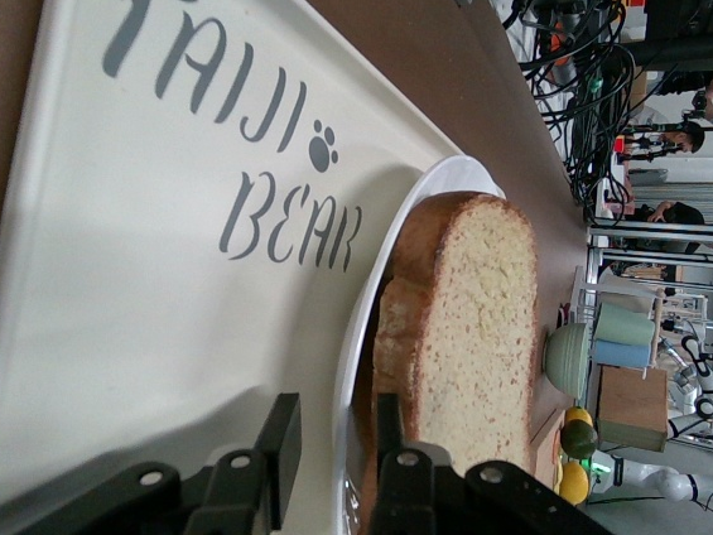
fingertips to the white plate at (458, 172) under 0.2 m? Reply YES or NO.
YES
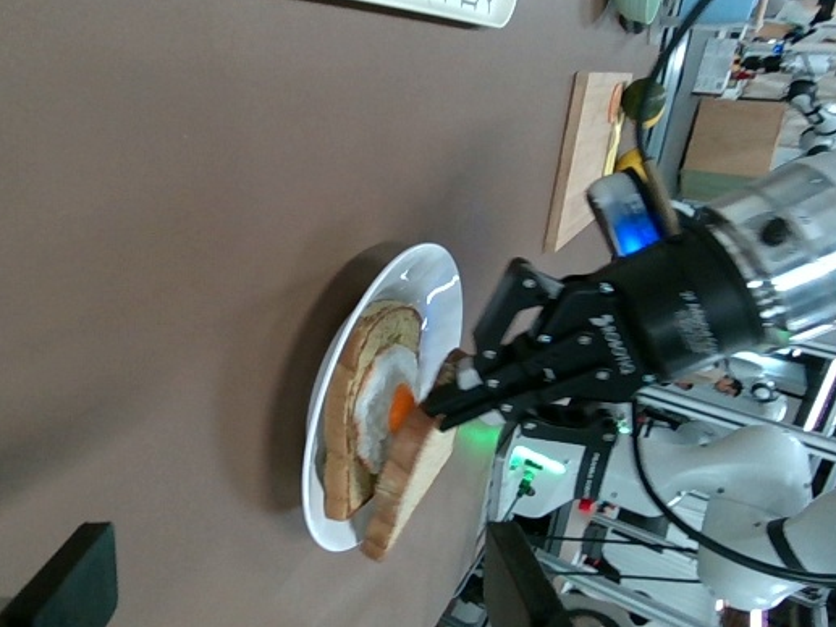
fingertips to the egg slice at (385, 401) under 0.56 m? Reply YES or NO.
YES
